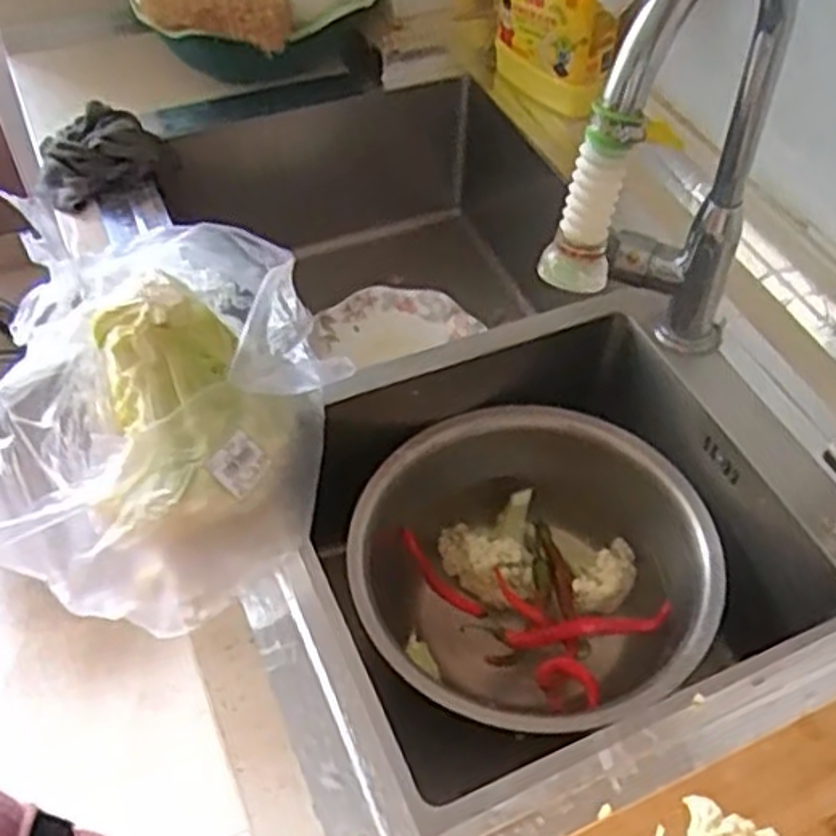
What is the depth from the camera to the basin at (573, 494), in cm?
77.6
